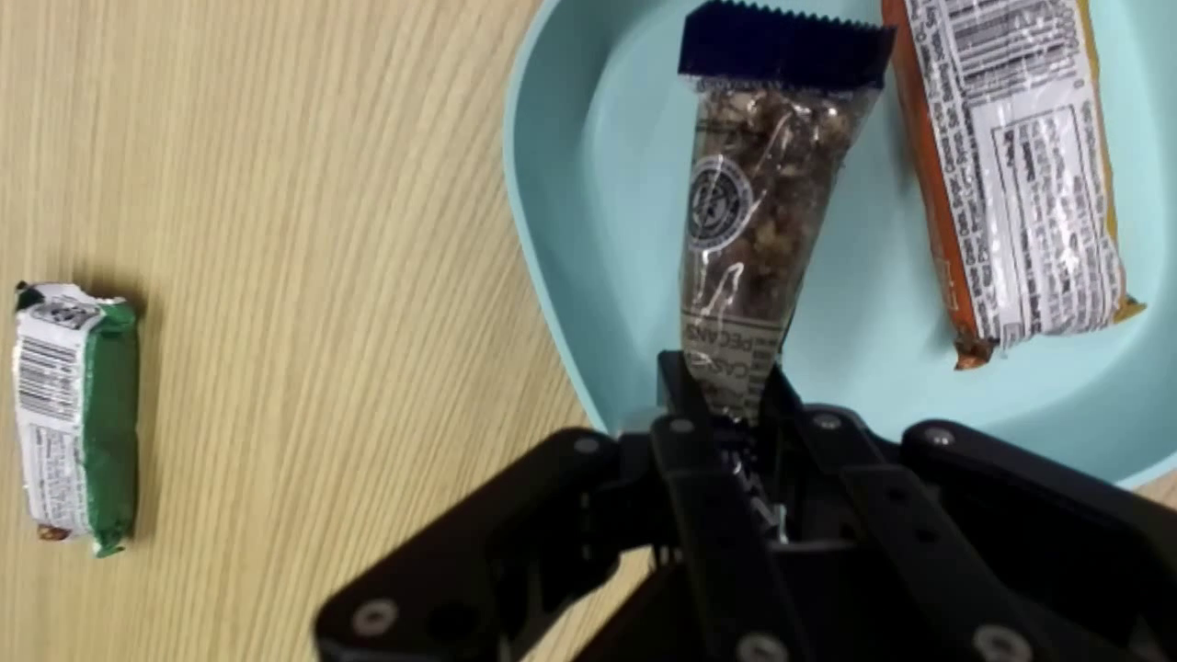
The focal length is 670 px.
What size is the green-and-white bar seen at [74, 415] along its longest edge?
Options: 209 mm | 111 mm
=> 111 mm
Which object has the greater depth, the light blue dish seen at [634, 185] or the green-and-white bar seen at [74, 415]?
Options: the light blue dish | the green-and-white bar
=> the green-and-white bar
